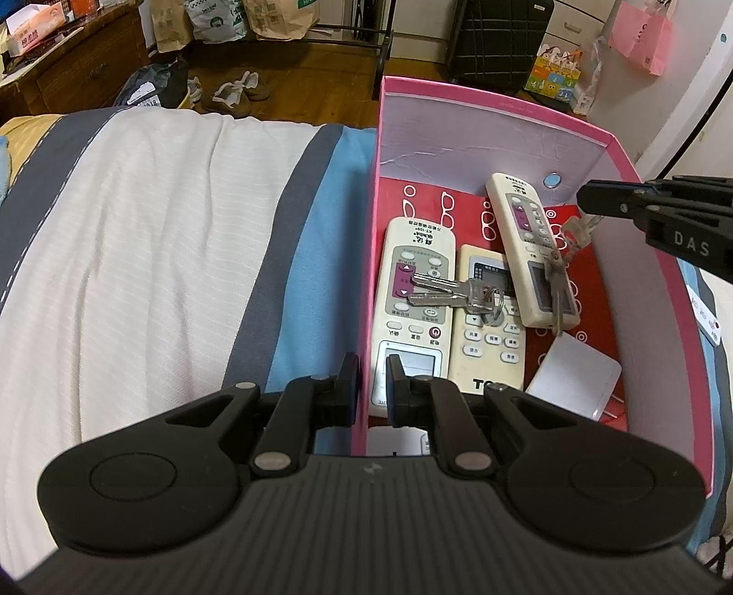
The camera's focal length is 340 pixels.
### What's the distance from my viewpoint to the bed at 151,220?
around 25.8 centimetres

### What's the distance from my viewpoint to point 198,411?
around 7.9 centimetres

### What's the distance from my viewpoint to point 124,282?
around 22.7 centimetres

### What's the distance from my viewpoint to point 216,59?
around 114.1 centimetres

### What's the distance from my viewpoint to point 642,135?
around 94.1 centimetres

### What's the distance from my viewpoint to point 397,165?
around 27.3 centimetres

